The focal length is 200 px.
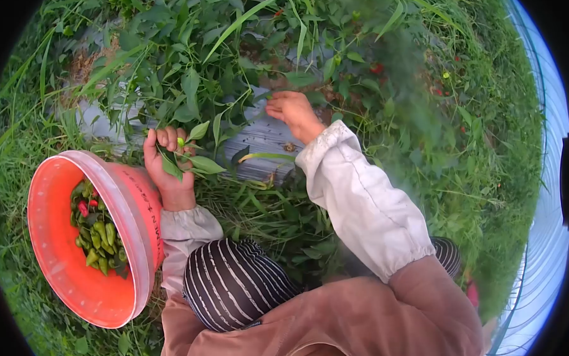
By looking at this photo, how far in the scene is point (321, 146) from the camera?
301 millimetres

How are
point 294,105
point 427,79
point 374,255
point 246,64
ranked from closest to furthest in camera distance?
point 374,255
point 246,64
point 294,105
point 427,79

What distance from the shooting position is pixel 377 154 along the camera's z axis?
0.387 metres

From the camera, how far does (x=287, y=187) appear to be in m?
0.521

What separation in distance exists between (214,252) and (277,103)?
1.015 ft

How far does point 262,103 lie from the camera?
47.4 centimetres

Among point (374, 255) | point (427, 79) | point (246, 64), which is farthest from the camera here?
point (427, 79)

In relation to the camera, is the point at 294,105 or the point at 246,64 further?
the point at 294,105

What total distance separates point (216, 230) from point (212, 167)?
131 millimetres

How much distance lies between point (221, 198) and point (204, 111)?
0.823 feet

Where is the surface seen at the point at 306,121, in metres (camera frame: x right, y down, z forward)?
(0.040, -0.102, 0.342)

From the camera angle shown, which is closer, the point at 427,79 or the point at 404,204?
the point at 404,204

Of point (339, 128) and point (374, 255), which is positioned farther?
point (339, 128)

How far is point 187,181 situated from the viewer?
310 mm

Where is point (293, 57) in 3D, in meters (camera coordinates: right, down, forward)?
(0.029, -0.345, 0.483)

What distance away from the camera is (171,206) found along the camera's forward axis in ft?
0.979

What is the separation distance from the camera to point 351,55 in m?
0.278

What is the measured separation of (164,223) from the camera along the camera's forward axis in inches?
11.60

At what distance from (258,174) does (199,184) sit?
16.3 centimetres

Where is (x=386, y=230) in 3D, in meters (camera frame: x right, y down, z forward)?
(0.141, 0.072, 0.236)

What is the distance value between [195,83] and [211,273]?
23.8cm

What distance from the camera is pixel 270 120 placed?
49.0 centimetres

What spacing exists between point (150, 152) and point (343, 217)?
0.356 meters
